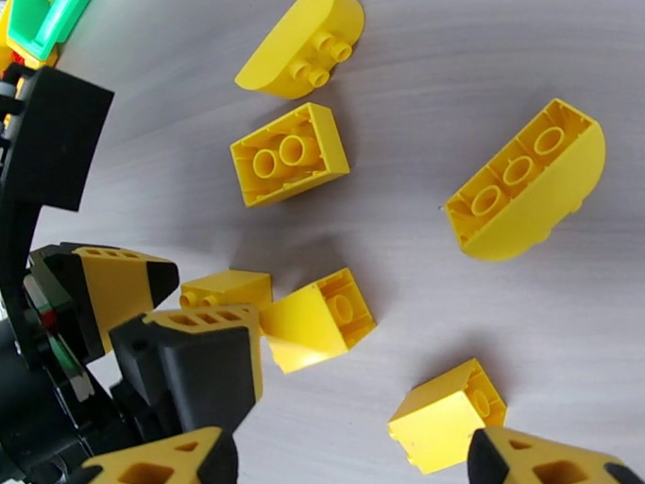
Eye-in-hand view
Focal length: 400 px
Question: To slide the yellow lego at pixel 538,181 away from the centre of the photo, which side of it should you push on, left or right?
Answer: Left.

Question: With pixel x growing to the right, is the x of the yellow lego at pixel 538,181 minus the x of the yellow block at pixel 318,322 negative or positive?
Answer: Positive.

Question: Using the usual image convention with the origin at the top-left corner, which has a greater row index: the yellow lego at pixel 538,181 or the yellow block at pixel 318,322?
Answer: The yellow block.

